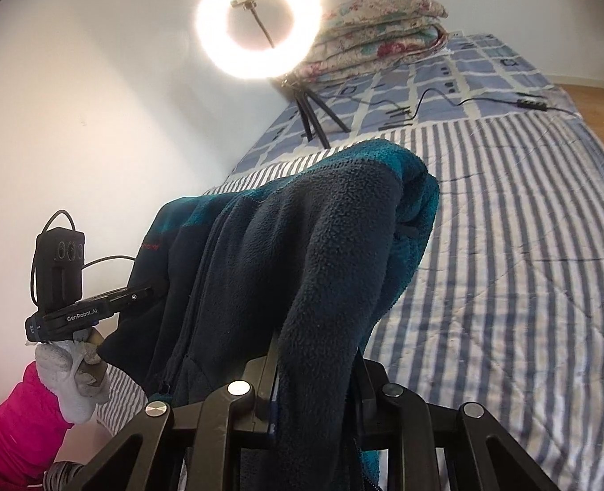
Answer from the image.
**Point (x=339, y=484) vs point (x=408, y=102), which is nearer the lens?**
point (x=339, y=484)

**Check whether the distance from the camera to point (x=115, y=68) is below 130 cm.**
yes

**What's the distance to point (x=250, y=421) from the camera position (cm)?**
6.4

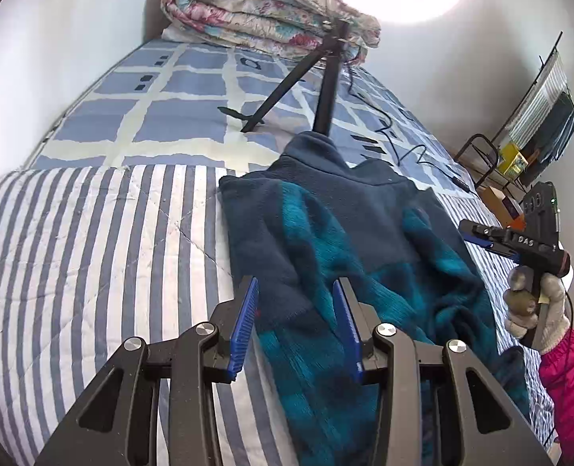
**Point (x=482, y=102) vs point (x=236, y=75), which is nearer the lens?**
point (x=236, y=75)

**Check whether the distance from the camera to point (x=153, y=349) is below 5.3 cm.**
no

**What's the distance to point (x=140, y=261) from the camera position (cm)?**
16.7

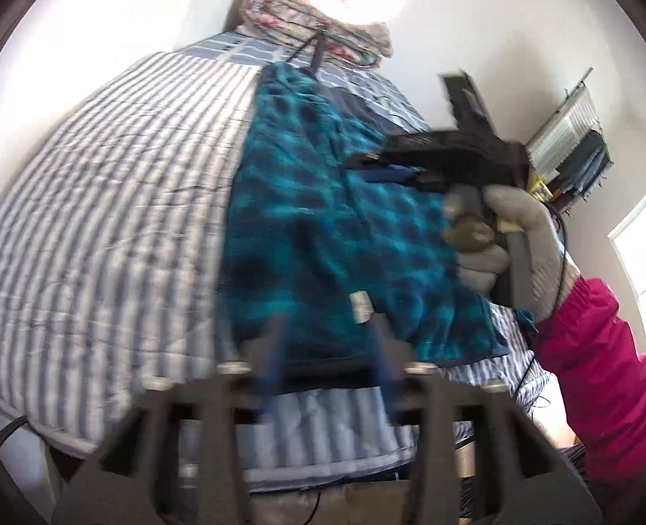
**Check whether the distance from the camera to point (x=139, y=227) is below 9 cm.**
no

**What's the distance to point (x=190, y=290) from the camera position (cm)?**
19.3

